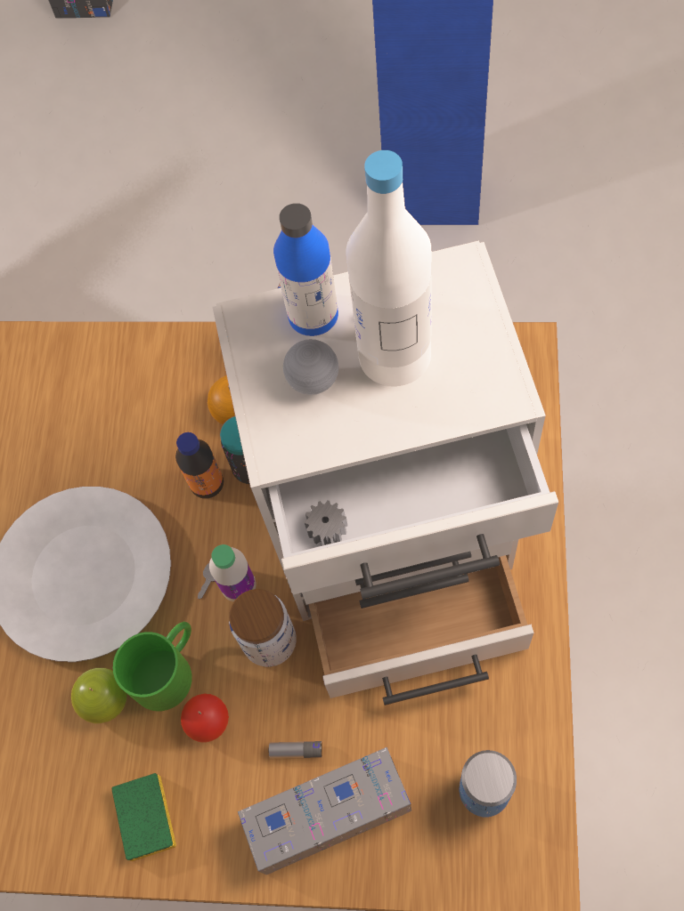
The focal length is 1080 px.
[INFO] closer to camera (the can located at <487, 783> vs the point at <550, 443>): can located at <487, 783>
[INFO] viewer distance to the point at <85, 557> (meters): 1.6
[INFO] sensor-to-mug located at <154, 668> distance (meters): 1.5
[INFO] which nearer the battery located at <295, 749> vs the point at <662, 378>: battery located at <295, 749>
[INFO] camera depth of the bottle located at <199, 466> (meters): 1.5
